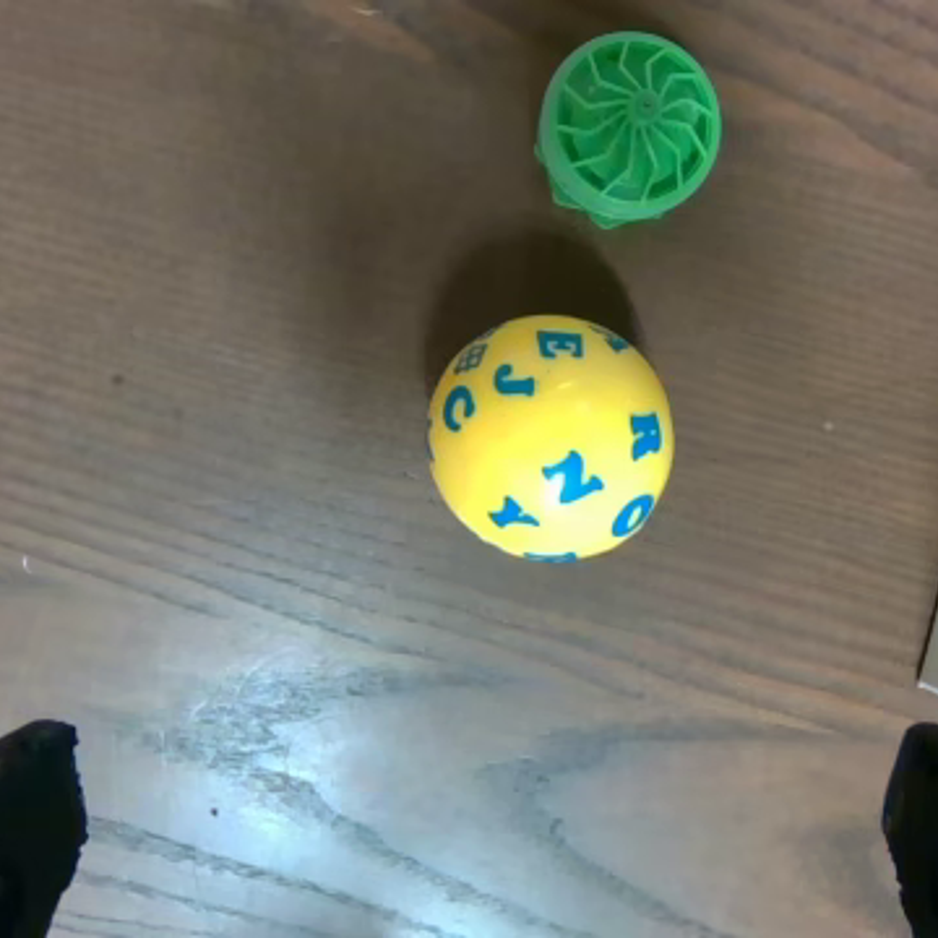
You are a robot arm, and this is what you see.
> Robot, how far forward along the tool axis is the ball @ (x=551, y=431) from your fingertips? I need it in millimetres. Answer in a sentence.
Projected onto the approach axis, the distance from the fingertips to the ball @ (x=551, y=431) comes to 113 millimetres.
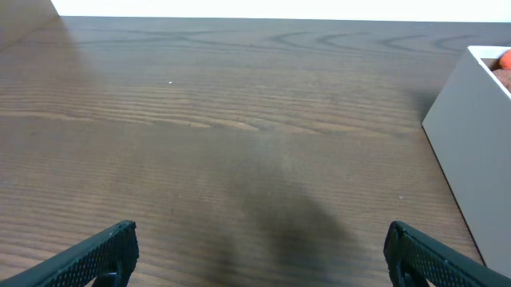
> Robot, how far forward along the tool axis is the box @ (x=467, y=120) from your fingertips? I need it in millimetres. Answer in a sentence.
Projected onto the approach axis, the distance from the fingertips to the box @ (x=467, y=120) comes to 149 millimetres.
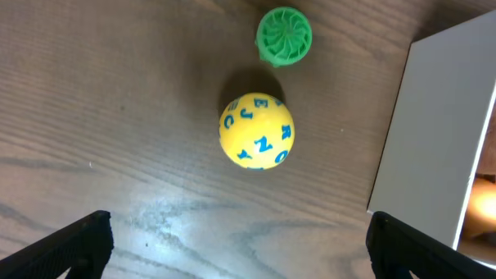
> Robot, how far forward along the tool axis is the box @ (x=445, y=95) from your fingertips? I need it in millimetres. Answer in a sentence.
Projected onto the approach axis, the distance from the fingertips to the box @ (x=445, y=95) comes to 140 millimetres.
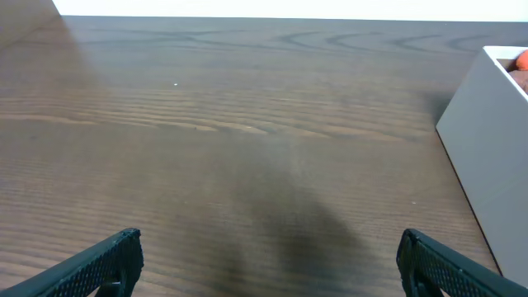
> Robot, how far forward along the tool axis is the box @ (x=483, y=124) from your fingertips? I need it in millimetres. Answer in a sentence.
Projected onto the approach axis, the distance from the fingertips to the box @ (x=483, y=124) comes to 148 millimetres.
